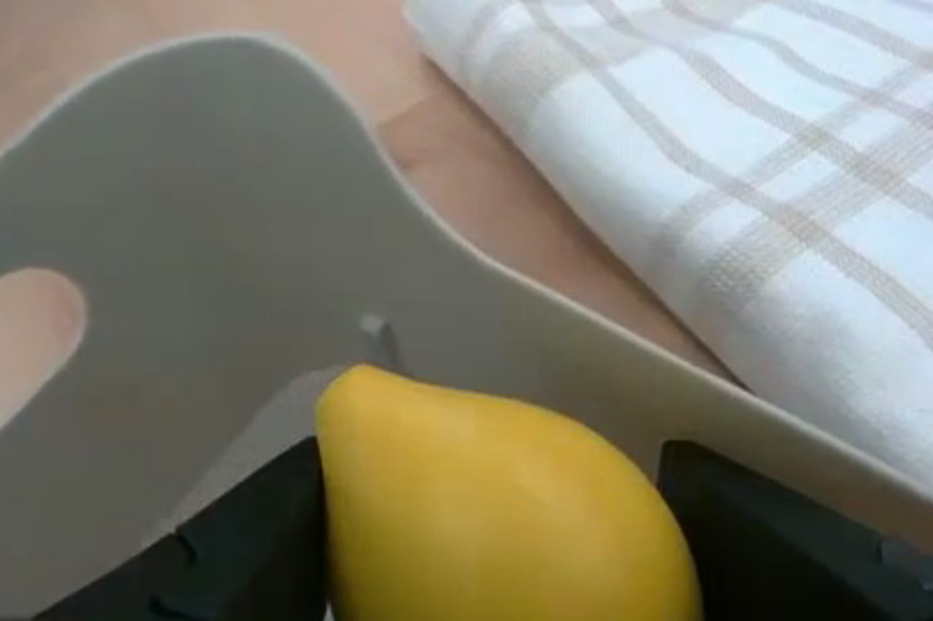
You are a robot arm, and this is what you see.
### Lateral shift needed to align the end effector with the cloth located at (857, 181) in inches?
Right by 2.7 inches

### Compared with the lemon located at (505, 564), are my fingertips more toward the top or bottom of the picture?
Top

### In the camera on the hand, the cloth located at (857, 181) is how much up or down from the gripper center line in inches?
Up by 1.5 inches

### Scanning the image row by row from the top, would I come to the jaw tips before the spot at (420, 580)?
Yes

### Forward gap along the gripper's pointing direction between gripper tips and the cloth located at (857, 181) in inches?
Roughly 1.8 inches

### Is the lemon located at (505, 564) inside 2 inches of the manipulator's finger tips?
Yes

